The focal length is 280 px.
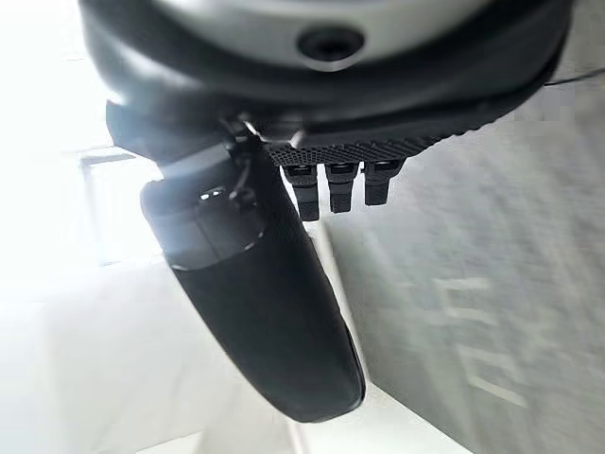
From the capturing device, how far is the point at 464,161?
0.84 m

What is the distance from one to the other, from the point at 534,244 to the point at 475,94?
850 millimetres

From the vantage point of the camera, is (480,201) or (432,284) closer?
(480,201)

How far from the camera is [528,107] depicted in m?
0.63

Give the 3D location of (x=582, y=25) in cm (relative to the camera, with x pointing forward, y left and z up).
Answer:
(50.0, -51.4, 38.8)

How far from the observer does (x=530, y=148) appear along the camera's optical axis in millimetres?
652

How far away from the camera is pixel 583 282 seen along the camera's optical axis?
24.19 inches

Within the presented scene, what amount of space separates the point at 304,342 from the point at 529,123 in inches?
32.27

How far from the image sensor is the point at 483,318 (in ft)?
3.01

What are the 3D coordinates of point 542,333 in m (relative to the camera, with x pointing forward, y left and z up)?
(0.733, -0.621, -0.250)

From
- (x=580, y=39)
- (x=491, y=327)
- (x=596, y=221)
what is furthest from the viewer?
(x=491, y=327)

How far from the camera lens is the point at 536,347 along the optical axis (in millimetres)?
760

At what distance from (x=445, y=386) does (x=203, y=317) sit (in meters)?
1.46

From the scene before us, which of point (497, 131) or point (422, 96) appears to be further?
point (497, 131)

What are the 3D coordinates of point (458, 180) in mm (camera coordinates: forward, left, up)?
(873, -481, 174)

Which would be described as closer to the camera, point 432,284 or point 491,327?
point 491,327

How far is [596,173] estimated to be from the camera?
54.7 centimetres

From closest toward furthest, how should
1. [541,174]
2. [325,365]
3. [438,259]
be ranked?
[325,365], [541,174], [438,259]

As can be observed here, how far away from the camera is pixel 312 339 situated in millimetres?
68

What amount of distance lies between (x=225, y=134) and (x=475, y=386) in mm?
1305

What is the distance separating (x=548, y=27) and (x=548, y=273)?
839 millimetres

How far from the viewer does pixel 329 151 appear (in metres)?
0.07

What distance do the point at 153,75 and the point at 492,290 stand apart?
102.6 cm
